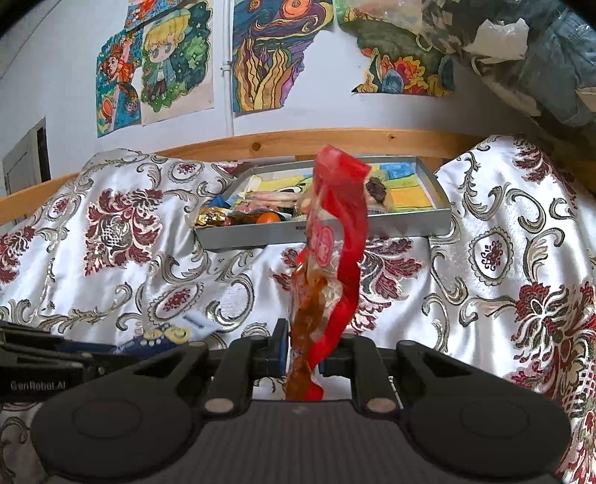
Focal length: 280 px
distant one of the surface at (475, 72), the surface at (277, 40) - the surface at (277, 40)
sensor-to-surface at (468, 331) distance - 204 mm
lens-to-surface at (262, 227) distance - 353 mm
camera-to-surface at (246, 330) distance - 261 mm
